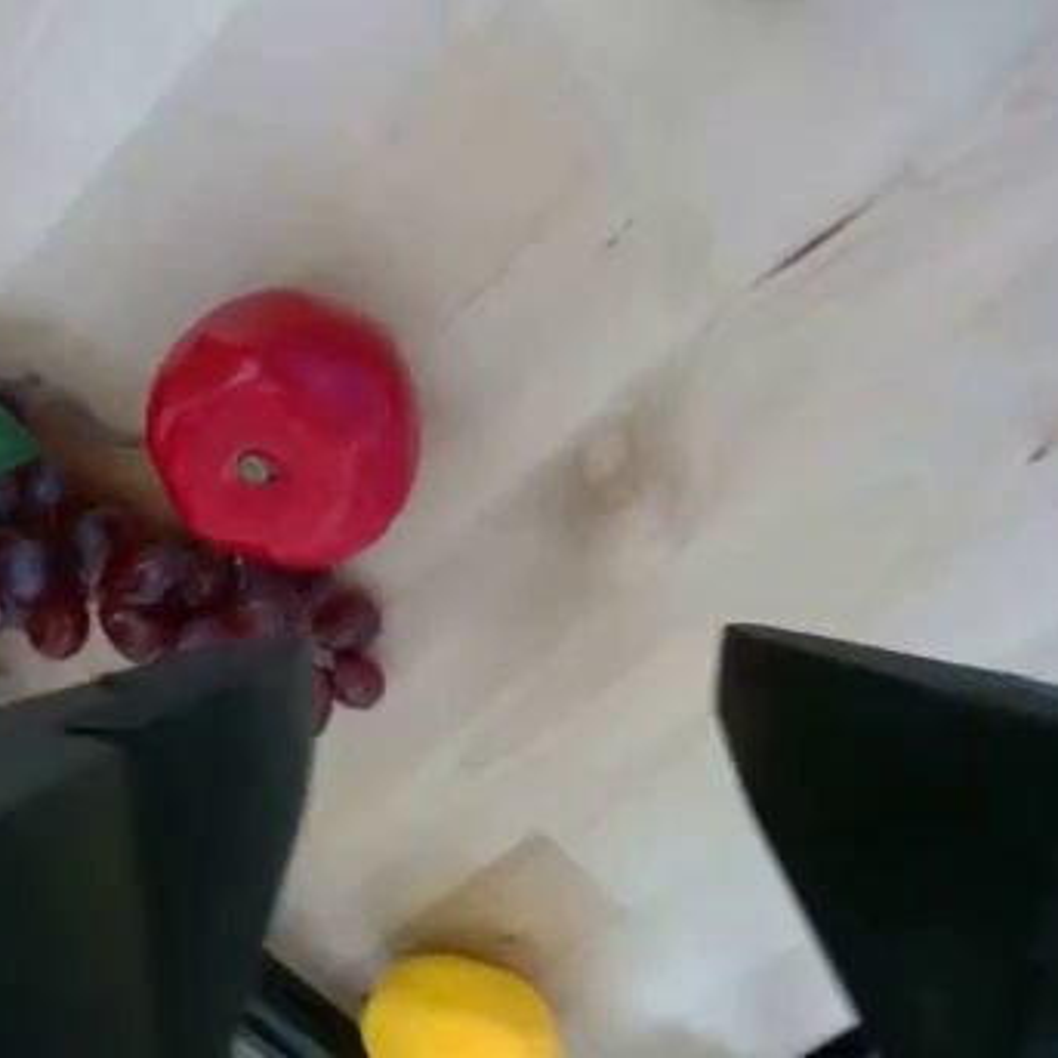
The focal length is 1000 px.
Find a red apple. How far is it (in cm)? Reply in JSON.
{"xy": [279, 427], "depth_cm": 22.9}
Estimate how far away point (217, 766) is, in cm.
7.6
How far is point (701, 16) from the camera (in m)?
0.242
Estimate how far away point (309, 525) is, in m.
0.238
